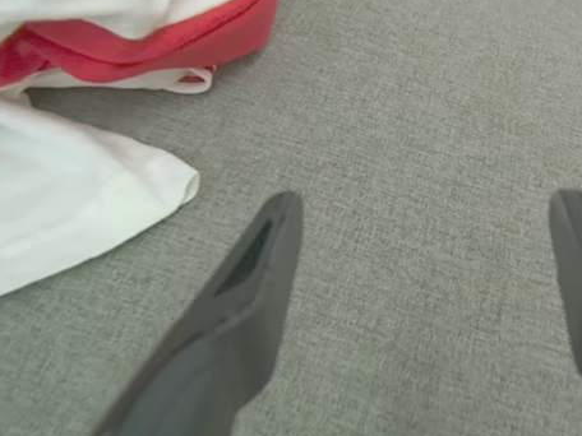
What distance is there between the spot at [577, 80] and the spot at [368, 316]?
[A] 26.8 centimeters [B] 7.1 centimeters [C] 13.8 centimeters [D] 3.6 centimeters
C

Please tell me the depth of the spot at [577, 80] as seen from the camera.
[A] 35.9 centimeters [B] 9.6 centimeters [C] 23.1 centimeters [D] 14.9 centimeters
C

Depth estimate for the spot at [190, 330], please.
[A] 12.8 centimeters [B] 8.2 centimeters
B

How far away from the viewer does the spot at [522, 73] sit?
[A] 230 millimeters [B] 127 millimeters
A

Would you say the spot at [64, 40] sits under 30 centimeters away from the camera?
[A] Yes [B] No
A

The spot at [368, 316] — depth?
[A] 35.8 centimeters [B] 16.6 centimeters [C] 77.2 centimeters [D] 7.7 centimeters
B

